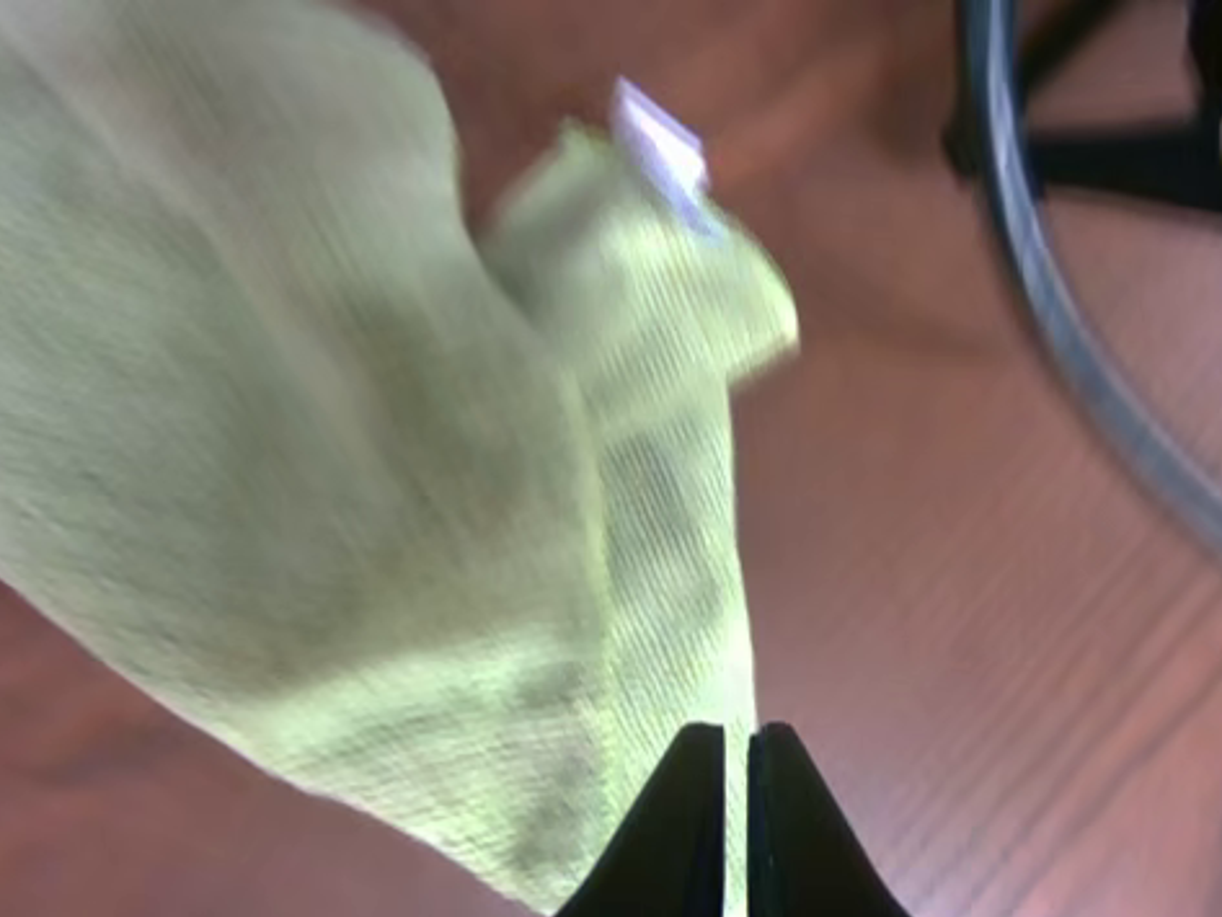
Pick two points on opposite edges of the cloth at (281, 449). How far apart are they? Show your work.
True size ≈ 14.1 cm
Endpoints: (154, 693), (450, 125)
Size in pixels = √((450 − 154)² + (693 − 125)²) = 640 px
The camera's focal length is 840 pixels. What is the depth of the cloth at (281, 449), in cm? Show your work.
Distance from the camera = focal length × true size ÷ size in pixels = 840 × 14.1 ÷ 640 = 18.5 cm
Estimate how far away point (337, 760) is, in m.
0.172
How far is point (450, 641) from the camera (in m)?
0.177
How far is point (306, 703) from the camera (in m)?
0.171
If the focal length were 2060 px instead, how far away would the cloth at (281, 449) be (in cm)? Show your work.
Distance from the camera = focal length × true size ÷ size in pixels = 2060 × 14.1 ÷ 640 = 45.4 cm
